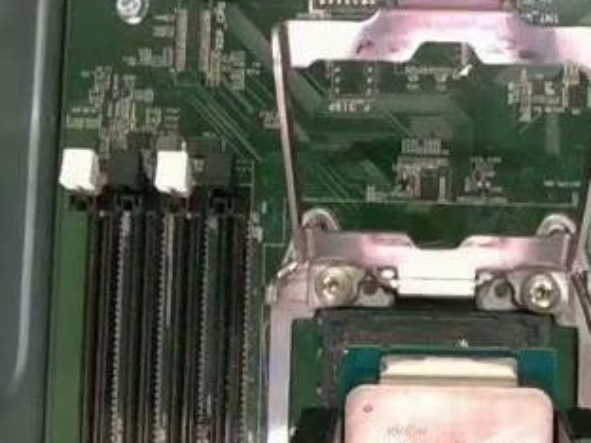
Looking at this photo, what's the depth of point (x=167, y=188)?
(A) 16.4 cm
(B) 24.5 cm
A
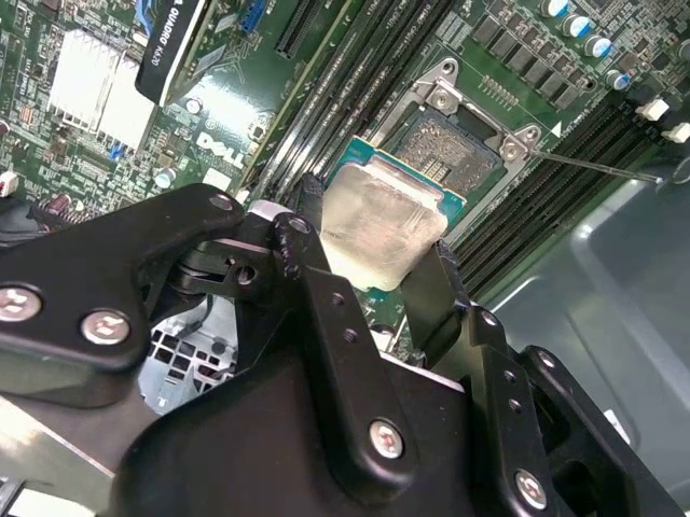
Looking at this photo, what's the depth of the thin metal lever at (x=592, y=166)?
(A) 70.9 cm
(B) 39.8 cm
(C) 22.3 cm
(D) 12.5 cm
C
